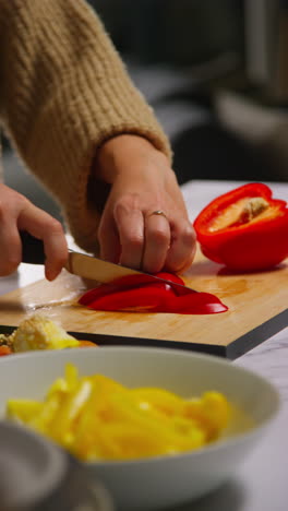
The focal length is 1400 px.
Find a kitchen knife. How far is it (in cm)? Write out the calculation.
Position in the image: (90, 265)
Edges: (22, 248), (194, 292)
Size in pixels = sqrt((194 - 22)**2 + (292 - 248)**2) = 178 px
Real size ~ 14.0 cm
Distance from the camera = focal length * real size / size in pixels = 1400 * 14.0 / 178 = 110.1 cm
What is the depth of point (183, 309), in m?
1.05
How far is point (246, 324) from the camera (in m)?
1.00
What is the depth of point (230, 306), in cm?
106.3
